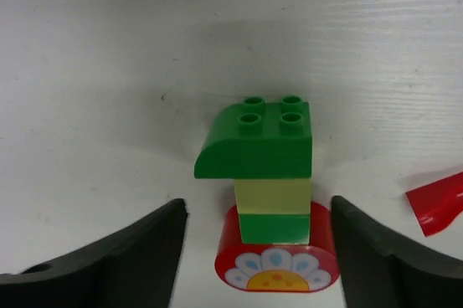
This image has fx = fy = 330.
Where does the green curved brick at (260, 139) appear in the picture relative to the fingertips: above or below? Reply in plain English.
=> In the picture, the green curved brick at (260, 139) is above the fingertips.
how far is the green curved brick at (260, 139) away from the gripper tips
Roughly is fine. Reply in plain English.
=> The distance from the fingertips to the green curved brick at (260, 139) is 4 cm.
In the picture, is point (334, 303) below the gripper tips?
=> Yep.
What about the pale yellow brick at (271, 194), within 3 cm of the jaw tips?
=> yep
